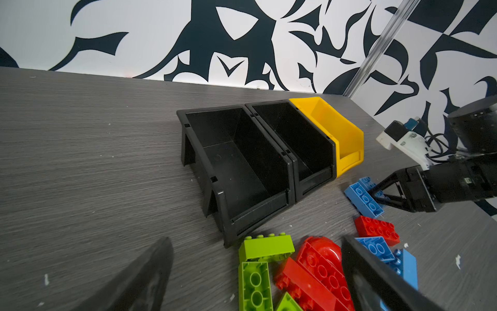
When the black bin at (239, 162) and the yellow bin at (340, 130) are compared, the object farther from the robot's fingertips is the yellow bin.
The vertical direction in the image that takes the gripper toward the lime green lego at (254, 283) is down.
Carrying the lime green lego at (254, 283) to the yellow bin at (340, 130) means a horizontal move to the right in the frame.
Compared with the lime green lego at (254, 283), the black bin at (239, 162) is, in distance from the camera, farther.
